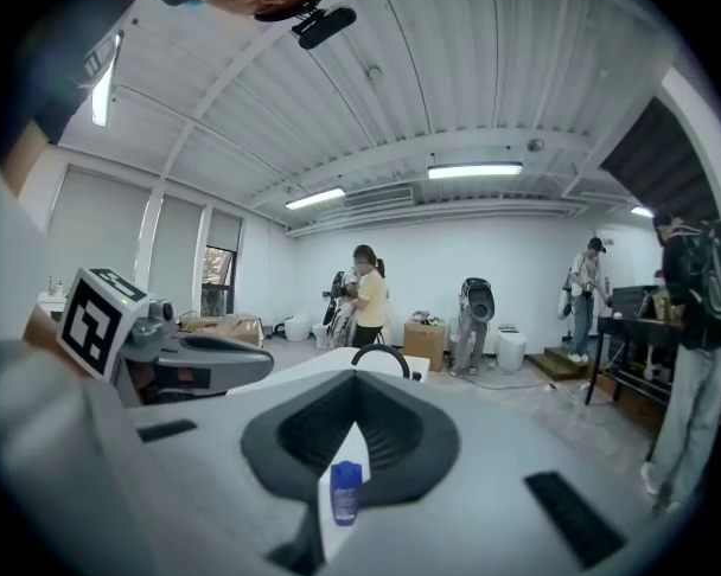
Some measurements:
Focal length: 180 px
Query: Say the depth of the spot at pixel (x=508, y=264). Answer in a sentence.
Result: In camera coordinates, the spot at pixel (x=508, y=264) has a depth of 2.5 meters.
Query: What is the depth value of the spot at pixel (x=273, y=281)? Answer in a sentence.
Result: The spot at pixel (x=273, y=281) has a depth from the camera of 3.9 meters.
Query: Which of the spot at pixel (x=329, y=126) and the spot at pixel (x=349, y=196) is at the front, depth-wise? Answer in a sentence.
Result: In this photo, of the spot at pixel (x=329, y=126) and the spot at pixel (x=349, y=196), the one closer to the camera is the spot at pixel (x=329, y=126).
Query: What's the depth to the spot at pixel (x=370, y=125)? Answer in a sentence.
Result: The spot at pixel (x=370, y=125) lies at roughly 1.6 meters from the camera.
Query: What is the depth value of the spot at pixel (x=395, y=157)? Answer in a sentence.
Result: Relative to the camera, the spot at pixel (x=395, y=157) sits at a depth of 1.8 meters.
Query: What depth does the camera see the spot at pixel (x=370, y=174) at? Answer in a sentence.
Result: In this image, the depth of the spot at pixel (x=370, y=174) is roughly 2.5 meters.
